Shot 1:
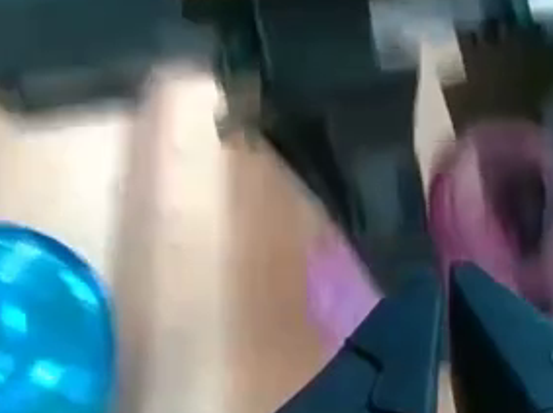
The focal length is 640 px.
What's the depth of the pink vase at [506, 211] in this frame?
14.3 centimetres
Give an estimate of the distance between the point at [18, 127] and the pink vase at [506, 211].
21.9 centimetres
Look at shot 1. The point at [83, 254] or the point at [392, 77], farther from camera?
The point at [83, 254]
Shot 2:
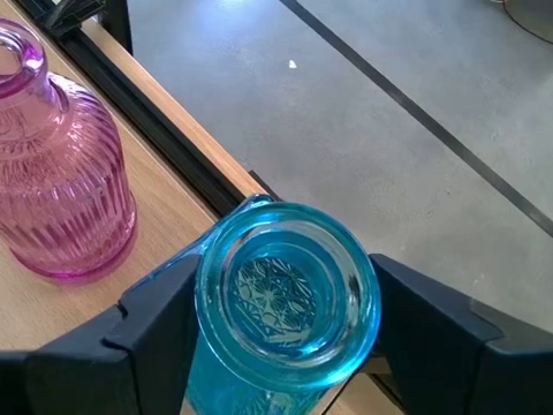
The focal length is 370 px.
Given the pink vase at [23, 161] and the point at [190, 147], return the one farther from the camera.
The point at [190, 147]
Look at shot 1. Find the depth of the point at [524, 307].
8.1 centimetres
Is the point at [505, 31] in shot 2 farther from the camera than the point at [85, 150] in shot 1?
Yes
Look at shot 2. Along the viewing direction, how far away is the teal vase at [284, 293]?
9.3 centimetres
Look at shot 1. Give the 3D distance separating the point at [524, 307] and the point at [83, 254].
21.5 centimetres
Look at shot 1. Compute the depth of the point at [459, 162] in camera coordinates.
14.4 centimetres
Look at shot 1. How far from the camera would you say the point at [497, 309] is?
8.1 centimetres
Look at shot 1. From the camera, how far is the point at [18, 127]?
28.7 centimetres
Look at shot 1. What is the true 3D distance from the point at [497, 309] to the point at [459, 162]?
6.9 centimetres
